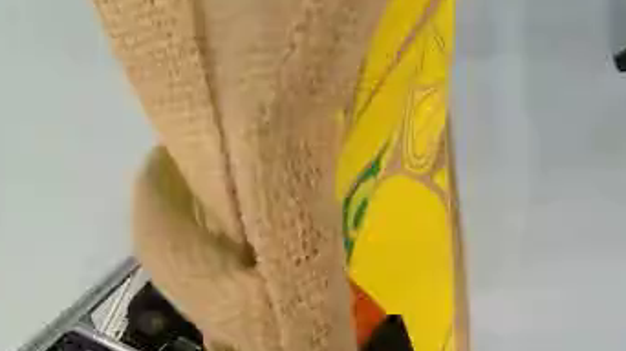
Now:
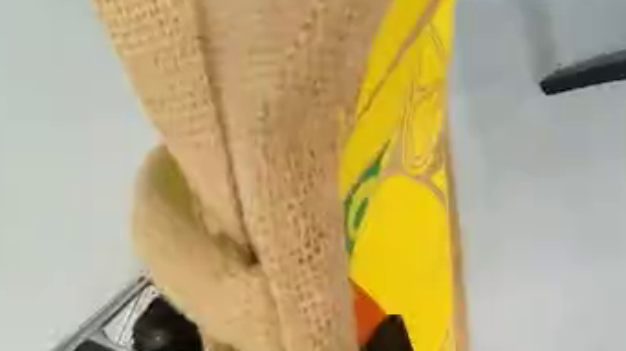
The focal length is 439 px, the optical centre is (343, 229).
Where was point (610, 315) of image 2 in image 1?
out of view
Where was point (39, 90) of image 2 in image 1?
[27, 28]
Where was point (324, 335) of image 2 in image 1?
moved
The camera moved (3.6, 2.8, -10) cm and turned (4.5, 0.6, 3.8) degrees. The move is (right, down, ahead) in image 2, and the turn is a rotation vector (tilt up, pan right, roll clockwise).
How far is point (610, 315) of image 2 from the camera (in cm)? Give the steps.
In image 1: out of view, so can't triangulate
Depth by eye ~ 94.7 cm
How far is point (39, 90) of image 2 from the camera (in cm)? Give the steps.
In image 1: (27, 28)
Lens distortion: small
Without the rotation = (27, 28) rotated by (-4.5, -0.6, -3.8) degrees = (18, 88)
Disparity in x = 18 - 39 = -21 px
Pixels from centre = 18 - 343 = -325 px
Depth = (focal length * move right - pixels from centre * move ahead) / disparity = (439 * 3.6 - (-325) * (-10)) / (-21) = (1580.4 - 3250) / (-21) = -1669.6 / (-21) = 79.5 cm
